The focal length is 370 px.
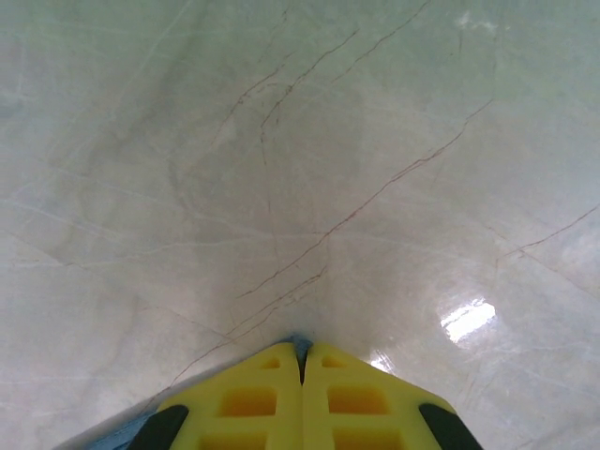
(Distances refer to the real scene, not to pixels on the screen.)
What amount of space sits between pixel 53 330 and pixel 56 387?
17mm

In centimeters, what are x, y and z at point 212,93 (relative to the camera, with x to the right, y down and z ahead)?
(-1.8, -2.9, 8.1)

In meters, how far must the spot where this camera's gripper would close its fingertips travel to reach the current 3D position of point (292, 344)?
0.008

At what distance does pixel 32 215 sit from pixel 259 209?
54 mm

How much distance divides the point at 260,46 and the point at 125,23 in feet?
0.094

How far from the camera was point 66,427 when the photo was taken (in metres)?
0.101

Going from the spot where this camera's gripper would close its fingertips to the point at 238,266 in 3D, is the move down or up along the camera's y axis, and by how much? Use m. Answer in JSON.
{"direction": "up", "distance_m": 0.025}

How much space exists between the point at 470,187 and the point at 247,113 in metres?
0.054

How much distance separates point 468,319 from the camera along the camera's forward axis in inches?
3.71

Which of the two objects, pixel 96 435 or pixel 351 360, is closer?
pixel 351 360

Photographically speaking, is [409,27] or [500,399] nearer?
[409,27]

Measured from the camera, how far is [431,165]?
8.5 centimetres

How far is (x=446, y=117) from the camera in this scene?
0.270 ft

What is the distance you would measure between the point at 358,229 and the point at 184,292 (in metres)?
0.046

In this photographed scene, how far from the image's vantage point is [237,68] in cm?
7.9

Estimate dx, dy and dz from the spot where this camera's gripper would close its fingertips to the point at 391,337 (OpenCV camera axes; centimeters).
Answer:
(2.3, -0.6, 0.2)

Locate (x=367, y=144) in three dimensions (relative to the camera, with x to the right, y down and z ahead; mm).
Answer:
(16, -18, 84)

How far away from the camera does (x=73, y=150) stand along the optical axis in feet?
0.273

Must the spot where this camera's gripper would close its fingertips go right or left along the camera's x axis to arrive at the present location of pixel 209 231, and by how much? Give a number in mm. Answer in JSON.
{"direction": "left", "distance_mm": 22}

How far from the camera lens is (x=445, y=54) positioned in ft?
0.260

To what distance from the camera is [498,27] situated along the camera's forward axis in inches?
3.07

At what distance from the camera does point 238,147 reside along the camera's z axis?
8.3 centimetres

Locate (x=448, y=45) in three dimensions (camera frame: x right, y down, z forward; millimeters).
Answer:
(33, -39, 79)

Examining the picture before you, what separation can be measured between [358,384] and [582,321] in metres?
0.068
